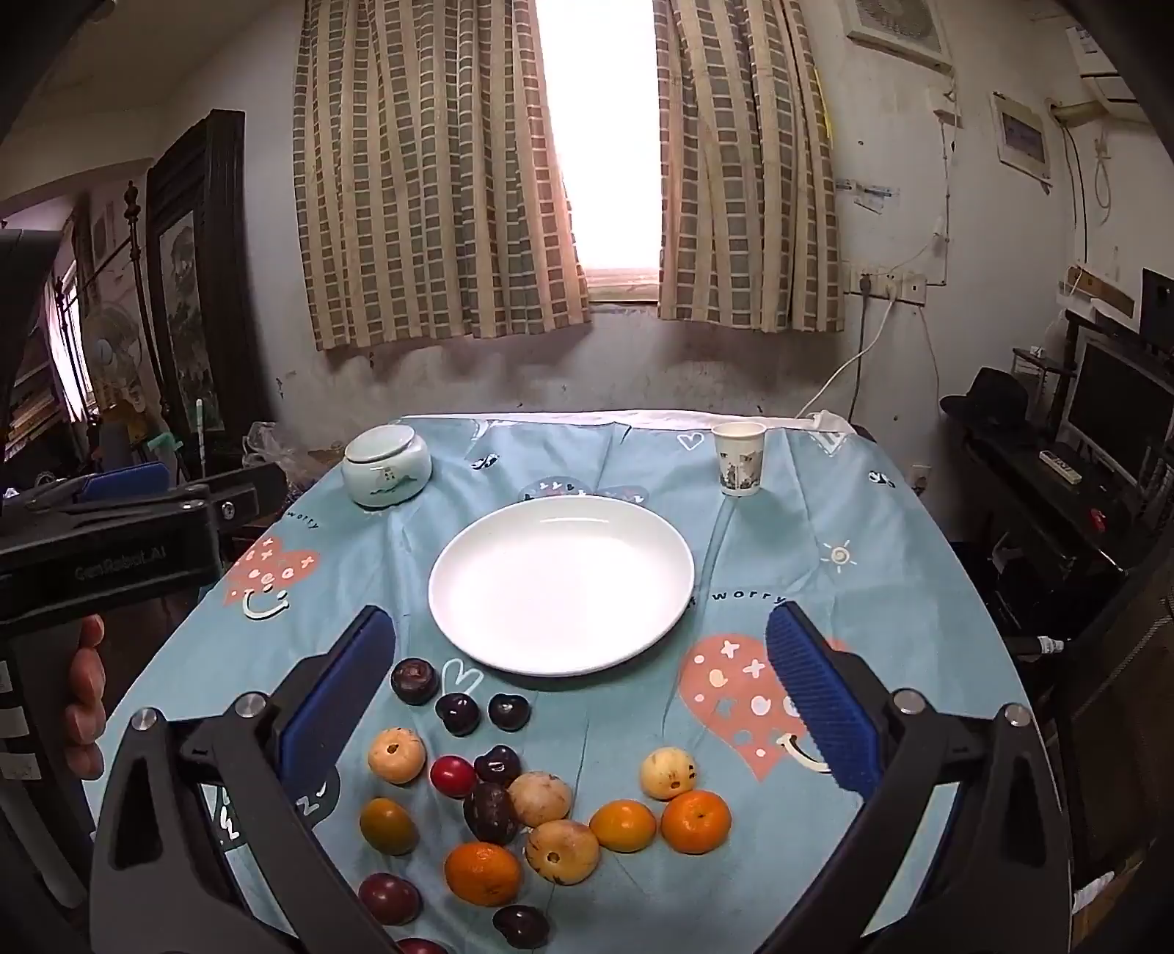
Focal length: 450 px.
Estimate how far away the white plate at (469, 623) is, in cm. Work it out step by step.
Physical span ≈ 25.2 cm
Opposite edges: (428, 603), (695, 569)
Apparent span = √((695 − 428)² + (603 − 569)²) = 269 px
Distance from the camera = focal length × physical span ÷ apparent span = 450 × 25.2 ÷ 269 = 42.2 cm
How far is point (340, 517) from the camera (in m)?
0.577
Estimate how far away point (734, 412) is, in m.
1.221
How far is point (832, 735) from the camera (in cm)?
7.0
